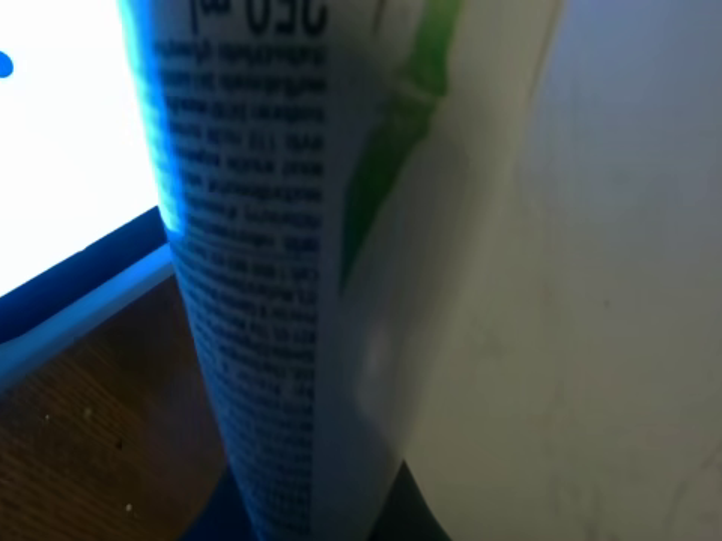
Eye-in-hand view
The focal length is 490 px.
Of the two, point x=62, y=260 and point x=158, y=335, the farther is point x=158, y=335.
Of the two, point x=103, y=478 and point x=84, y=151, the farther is point x=103, y=478.
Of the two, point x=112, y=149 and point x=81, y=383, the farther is point x=81, y=383.
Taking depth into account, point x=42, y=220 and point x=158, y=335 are 116 millimeters apart.
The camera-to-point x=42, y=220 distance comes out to 74 millimeters.
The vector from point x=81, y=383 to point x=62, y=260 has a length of 95 millimeters.
